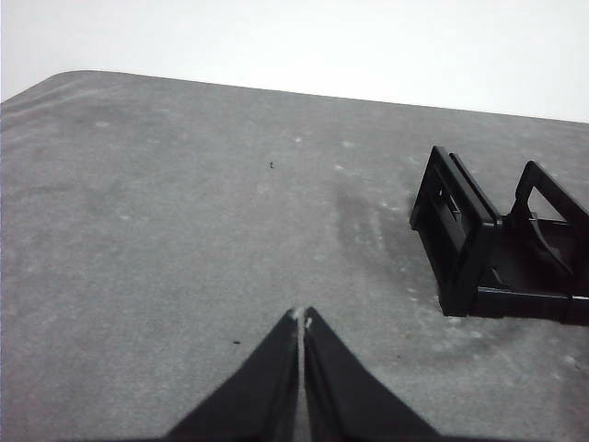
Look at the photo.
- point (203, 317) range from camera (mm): 271
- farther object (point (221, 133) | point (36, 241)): point (221, 133)
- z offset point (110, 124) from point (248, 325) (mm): 243
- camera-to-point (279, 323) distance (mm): 109
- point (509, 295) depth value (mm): 292
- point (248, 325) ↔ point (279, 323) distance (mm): 167
